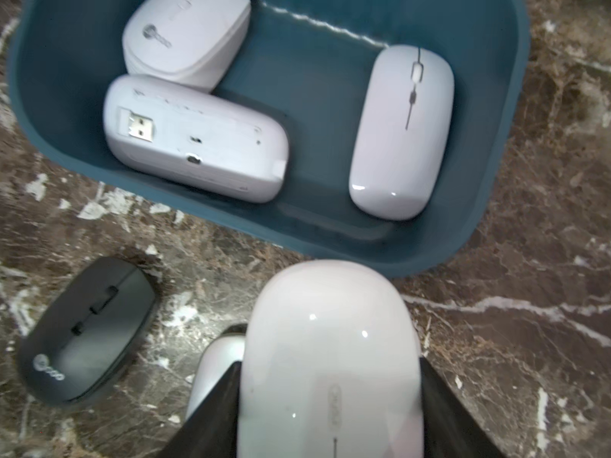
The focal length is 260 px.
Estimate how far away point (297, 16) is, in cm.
19.0
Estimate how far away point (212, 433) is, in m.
0.069
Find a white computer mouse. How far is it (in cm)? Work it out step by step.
Location: (409, 99)
Endpoints: (360, 123), (445, 142)
Apparent size = √((445 − 360)² + (142 − 123)²) = 87 px
Physical size ≈ 5.7 cm
Distance from the camera = focal length × physical size ÷ apparent size = 260 × 5.7 ÷ 87 = 17.0 cm
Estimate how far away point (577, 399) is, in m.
0.182
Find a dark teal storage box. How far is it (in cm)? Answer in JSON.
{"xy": [297, 75], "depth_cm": 19.0}
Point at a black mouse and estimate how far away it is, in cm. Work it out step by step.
Location: (76, 352)
Endpoints: (50, 305), (126, 362)
Apparent size = √((126 − 50)² + (362 − 305)²) = 95 px
Physical size ≈ 5.8 cm
Distance from the camera = focal length × physical size ÷ apparent size = 260 × 5.8 ÷ 95 = 15.9 cm
